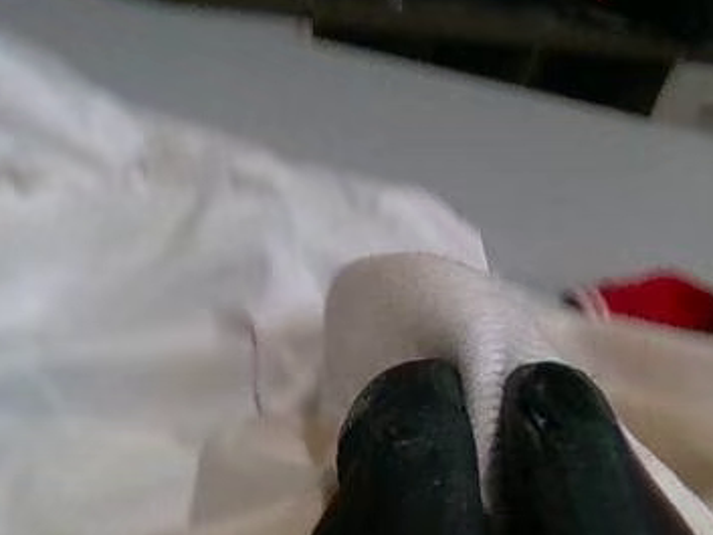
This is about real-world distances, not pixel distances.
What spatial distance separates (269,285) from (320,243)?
6.6cm

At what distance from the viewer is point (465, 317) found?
0.101 m

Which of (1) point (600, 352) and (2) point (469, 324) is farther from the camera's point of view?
(1) point (600, 352)

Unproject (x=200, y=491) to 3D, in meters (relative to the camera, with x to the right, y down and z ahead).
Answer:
(-0.032, 0.047, 0.169)

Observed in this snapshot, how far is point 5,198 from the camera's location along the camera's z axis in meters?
0.263

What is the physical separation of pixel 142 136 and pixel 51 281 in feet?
0.405

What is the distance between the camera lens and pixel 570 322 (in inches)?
8.70

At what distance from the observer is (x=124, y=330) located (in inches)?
8.56

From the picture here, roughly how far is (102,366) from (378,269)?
3.67 inches

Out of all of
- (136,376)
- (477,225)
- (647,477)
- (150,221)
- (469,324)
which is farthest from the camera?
(477,225)

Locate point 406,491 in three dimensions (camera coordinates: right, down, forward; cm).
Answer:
(0.4, 1.9, 6.8)

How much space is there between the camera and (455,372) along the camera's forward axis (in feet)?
0.302

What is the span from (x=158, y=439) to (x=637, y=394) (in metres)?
0.114

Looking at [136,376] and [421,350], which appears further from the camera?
[136,376]

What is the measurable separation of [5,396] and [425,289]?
11.4cm

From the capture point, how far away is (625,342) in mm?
207

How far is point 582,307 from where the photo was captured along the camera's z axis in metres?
0.295

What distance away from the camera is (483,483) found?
0.079 m

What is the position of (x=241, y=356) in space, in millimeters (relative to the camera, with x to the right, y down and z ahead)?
(-29, 23, 210)

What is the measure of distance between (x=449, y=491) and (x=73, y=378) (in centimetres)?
14.5

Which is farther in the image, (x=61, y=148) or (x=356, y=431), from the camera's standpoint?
(x=61, y=148)

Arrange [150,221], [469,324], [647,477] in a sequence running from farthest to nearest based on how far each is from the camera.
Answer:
[150,221] > [469,324] > [647,477]

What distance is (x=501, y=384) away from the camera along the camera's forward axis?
9.0 cm
